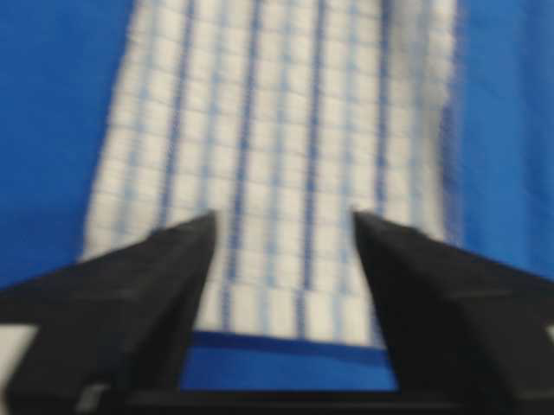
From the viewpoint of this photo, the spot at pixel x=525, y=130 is 24.0 centimetres away.
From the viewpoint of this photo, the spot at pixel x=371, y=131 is 23.1 centimetres away.
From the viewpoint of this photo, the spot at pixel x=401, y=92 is 23.8 centimetres away.
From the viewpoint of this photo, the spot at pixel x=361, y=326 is 21.2 centimetres away.
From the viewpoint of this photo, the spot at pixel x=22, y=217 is 20.3 centimetres away.
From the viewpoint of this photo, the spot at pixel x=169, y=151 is 21.5 centimetres away.
